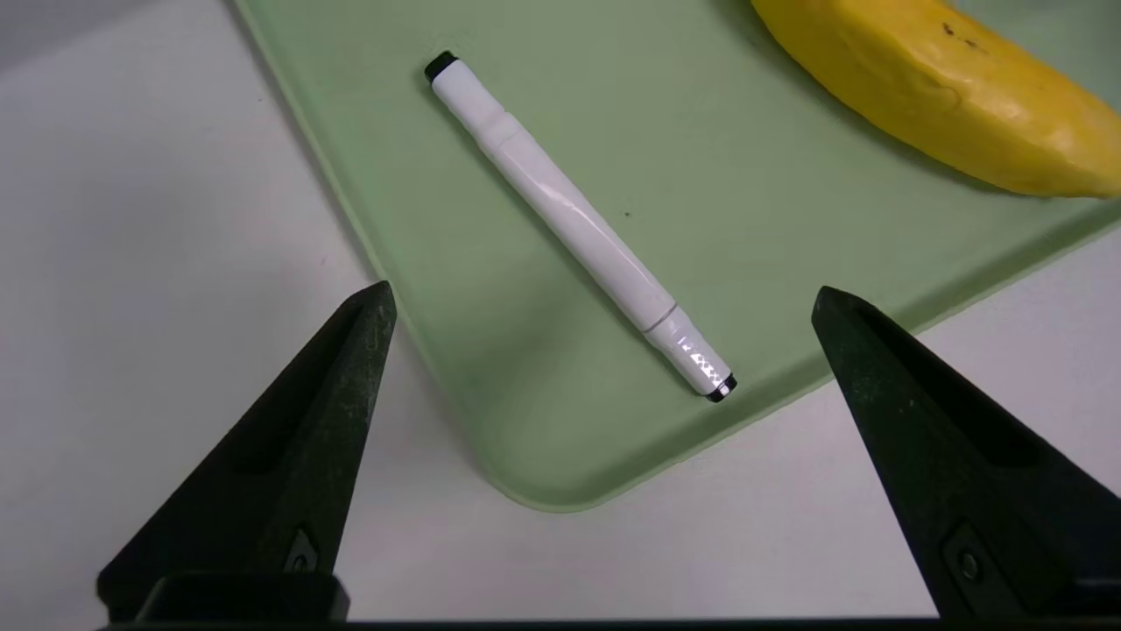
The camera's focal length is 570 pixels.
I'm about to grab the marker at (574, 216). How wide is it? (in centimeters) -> 1.6 cm
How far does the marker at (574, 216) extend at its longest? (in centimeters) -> I make the marker at (574, 216) about 15.6 cm.
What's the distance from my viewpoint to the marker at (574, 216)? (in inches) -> 7.7 in.
